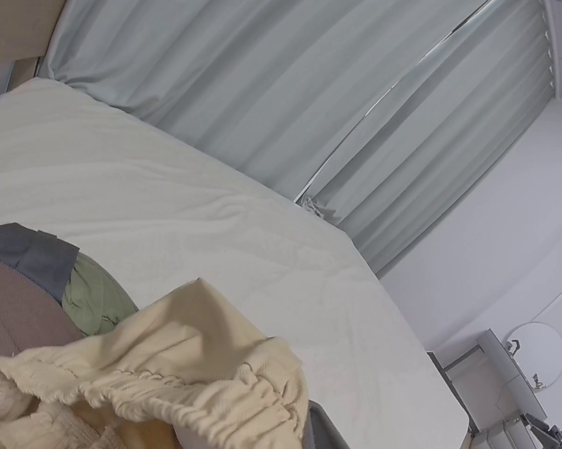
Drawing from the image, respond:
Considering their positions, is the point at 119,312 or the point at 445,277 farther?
the point at 445,277

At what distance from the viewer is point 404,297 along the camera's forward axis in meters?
2.080

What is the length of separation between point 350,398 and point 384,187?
4.912 feet

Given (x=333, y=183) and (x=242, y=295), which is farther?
(x=333, y=183)

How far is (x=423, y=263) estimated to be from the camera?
2042 mm

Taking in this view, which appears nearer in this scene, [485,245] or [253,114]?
[253,114]

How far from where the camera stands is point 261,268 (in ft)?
2.072

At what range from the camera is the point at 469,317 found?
5.700 feet

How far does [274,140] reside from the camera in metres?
1.238

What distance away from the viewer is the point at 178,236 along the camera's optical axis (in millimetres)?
510

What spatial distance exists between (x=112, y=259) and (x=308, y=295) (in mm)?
514

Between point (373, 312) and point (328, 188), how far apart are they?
85.3 centimetres

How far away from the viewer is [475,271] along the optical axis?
5.734 feet

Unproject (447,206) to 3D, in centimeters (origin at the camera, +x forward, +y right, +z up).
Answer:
(192.3, 147.1, 22.2)

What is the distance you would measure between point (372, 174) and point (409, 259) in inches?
43.29

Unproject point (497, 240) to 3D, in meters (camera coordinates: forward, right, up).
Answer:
(1.676, 1.887, -0.041)

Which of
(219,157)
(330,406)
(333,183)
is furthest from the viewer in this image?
(333,183)

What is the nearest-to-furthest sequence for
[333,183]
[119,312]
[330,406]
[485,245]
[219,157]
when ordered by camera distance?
[119,312]
[330,406]
[219,157]
[333,183]
[485,245]

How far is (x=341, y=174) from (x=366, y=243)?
0.689 m

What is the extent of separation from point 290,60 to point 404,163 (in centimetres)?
101.3

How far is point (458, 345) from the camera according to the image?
1.859 metres

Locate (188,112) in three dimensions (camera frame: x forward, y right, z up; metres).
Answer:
(1.022, -0.402, 0.506)

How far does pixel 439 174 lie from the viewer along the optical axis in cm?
166.9
